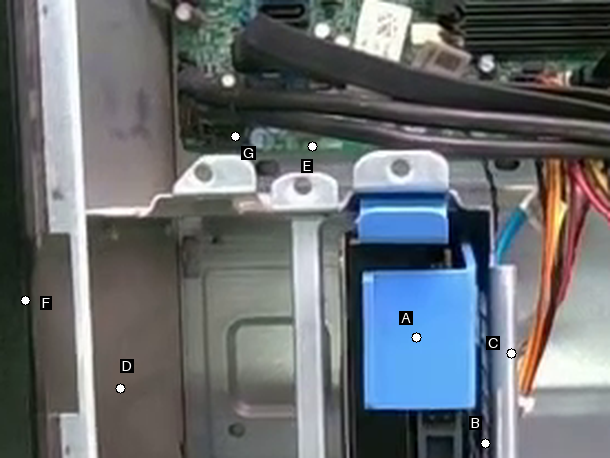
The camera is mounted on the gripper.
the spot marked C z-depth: 16.8 centimetres
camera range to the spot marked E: 30.2 centimetres
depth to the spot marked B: 16.9 centimetres
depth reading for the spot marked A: 16.1 centimetres
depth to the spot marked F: 15.2 centimetres
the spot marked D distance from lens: 25.0 centimetres
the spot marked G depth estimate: 29.8 centimetres
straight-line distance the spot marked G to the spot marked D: 9.4 centimetres
